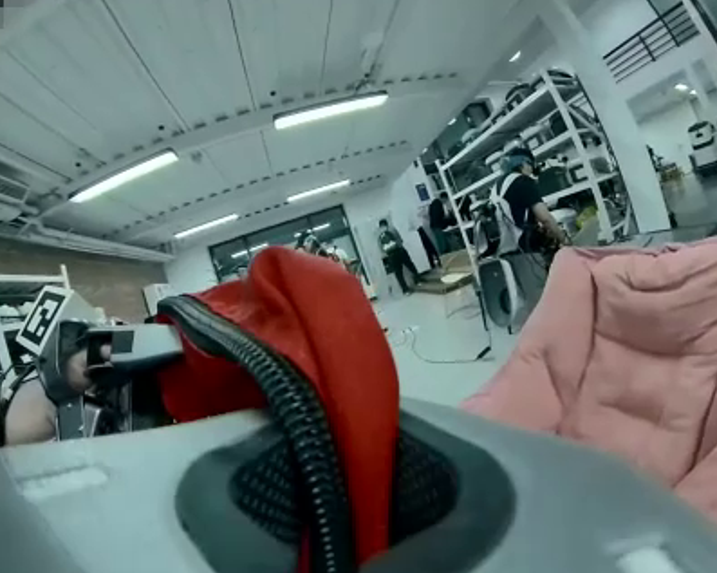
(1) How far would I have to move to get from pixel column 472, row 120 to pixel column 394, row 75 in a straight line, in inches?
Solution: Roughly 83.1 inches in a straight line.
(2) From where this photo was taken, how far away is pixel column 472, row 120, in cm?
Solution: Somewhere near 398.9 centimeters.
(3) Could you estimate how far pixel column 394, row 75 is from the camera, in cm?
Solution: I'd estimate 258.2 centimeters.
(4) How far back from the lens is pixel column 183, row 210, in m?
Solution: Depth: 4.000 meters.
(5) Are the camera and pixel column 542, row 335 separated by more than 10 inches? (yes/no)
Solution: Yes.
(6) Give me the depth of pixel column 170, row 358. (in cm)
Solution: Somewhere near 16.9 centimeters.
